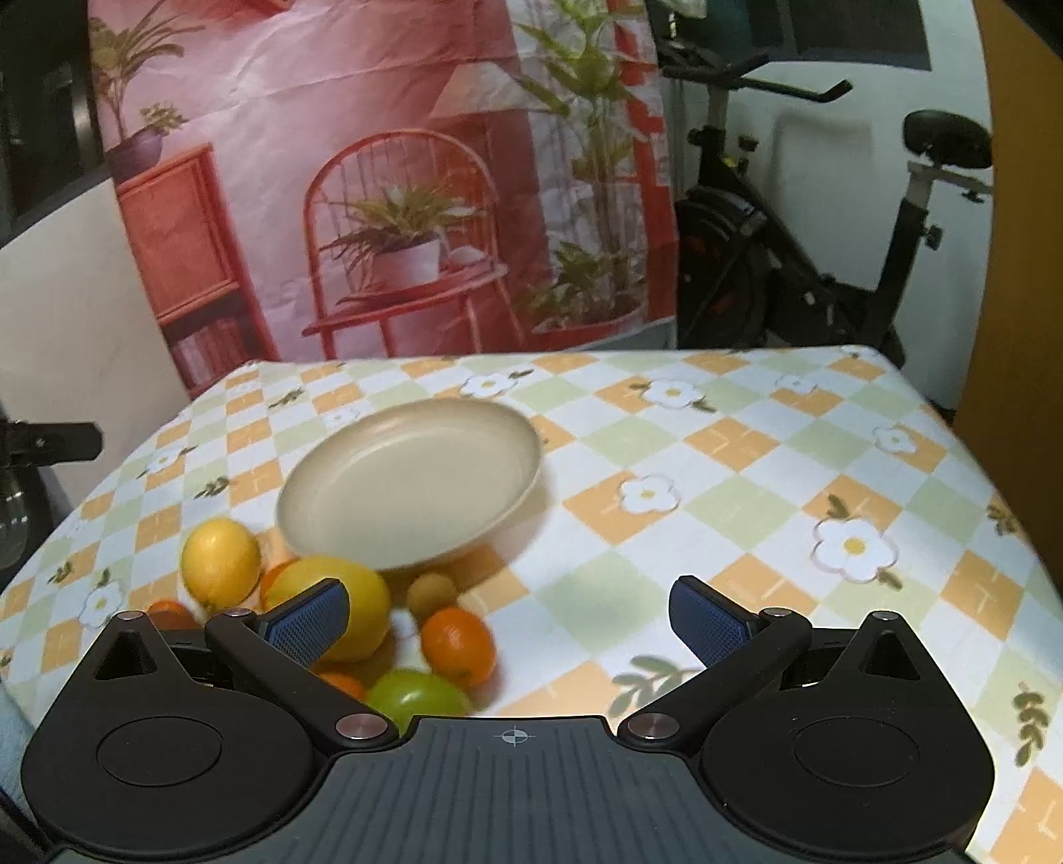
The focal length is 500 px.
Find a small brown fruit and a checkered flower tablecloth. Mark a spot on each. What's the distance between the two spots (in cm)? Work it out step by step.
Small brown fruit: pixel (432, 593), depth ≈ 25.2 cm
Checkered flower tablecloth: pixel (731, 479), depth ≈ 31.4 cm
Gap in the image plane ≈ 20.0 cm
Depth gap = 31.4 - 25.2 = 6.2 cm
Total distance = √(gap in the image plane² + depth gap²) = √(20.0² + 6.2²) = 20.9 cm
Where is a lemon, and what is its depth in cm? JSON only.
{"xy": [221, 562], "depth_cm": 26.5}
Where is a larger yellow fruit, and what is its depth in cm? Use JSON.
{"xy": [368, 609], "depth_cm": 23.1}
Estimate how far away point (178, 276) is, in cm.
73.5
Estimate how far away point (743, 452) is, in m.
0.336
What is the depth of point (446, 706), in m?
0.179
